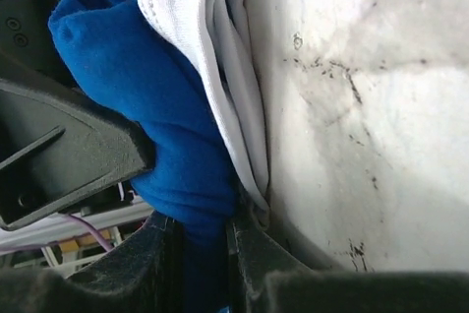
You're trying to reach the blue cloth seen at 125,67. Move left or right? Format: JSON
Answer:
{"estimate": "left"}
